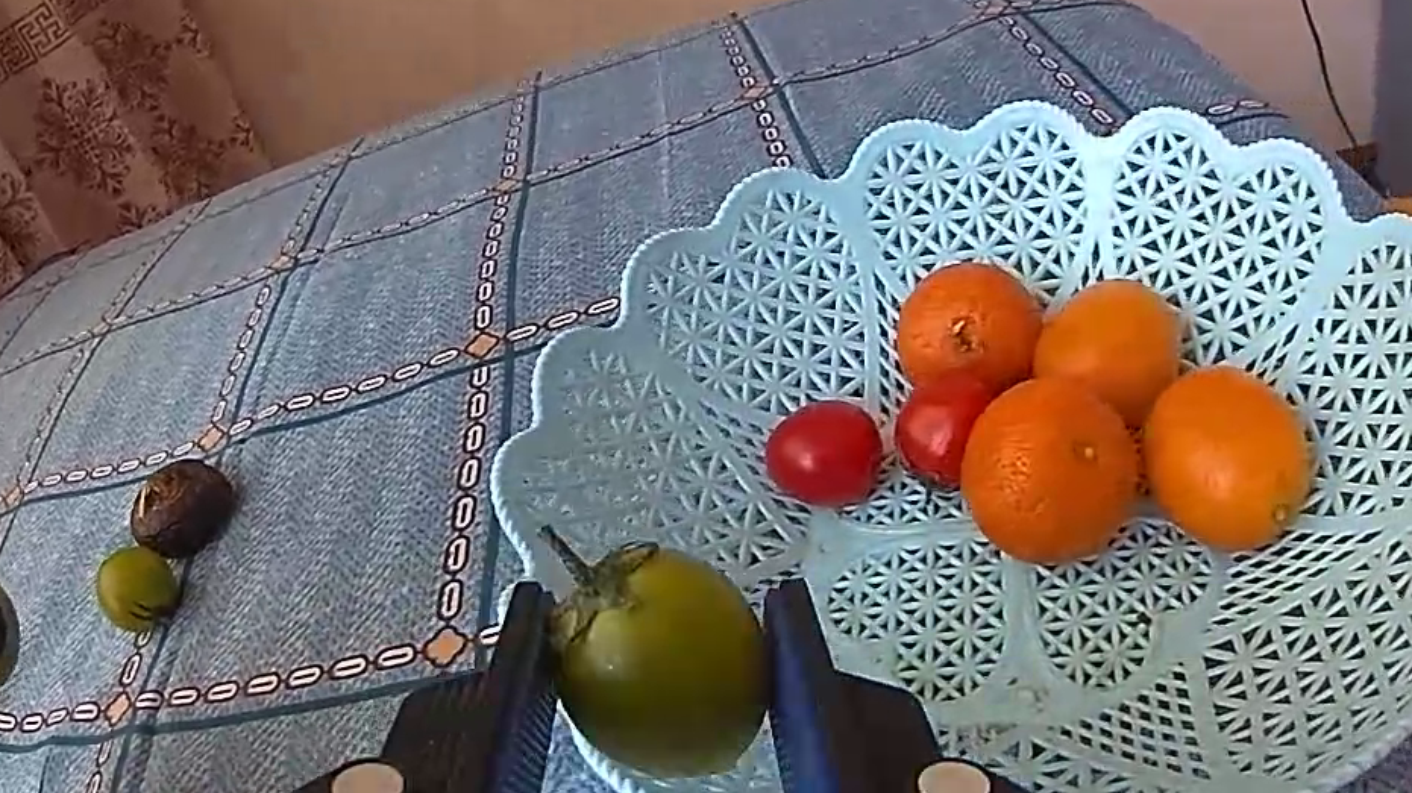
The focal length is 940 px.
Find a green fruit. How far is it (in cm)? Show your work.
Pixel: (665, 660)
Opposite edges: (557, 657), (764, 644)
Size in pixels = √((764 - 557)² + (657 - 644)²) = 207 px
True size ≈ 2.5 cm
Depth = focal length · true size / size in pixels = 940 · 2.5 / 207 = 11.4 cm
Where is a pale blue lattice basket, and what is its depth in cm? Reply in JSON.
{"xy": [1170, 681], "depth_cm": 16.3}
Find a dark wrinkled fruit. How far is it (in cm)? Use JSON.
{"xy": [184, 504], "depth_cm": 29.9}
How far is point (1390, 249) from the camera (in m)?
0.162
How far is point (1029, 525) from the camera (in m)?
0.178
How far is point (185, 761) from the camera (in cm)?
23.4
